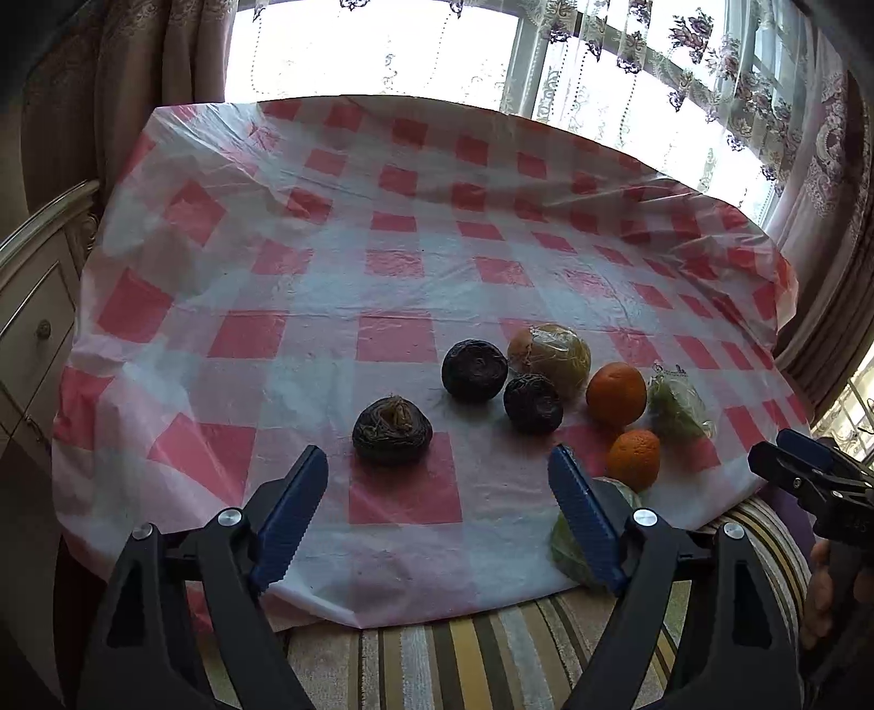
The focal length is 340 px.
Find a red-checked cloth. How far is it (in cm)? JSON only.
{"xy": [289, 265], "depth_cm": 29.9}
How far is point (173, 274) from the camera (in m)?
0.217
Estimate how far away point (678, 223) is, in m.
0.491
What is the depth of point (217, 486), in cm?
13.7
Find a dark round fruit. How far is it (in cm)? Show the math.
Position in the image: (474, 366)
Opposite edges: (441, 371), (507, 371)
Size in pixels = 507 - 441 = 66 px
True size: about 4.1 cm
Depth = focal length * true size / size in pixels = 340 * 4.1 / 66 = 21.1 cm
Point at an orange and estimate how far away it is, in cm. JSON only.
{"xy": [617, 388], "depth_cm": 19.4}
